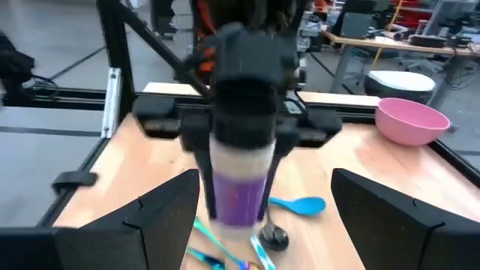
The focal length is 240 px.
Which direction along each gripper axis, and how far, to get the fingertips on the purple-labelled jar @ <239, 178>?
left by 1.2cm, down by 3.1cm, forward by 5.2cm

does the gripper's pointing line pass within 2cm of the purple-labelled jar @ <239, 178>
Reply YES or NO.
NO

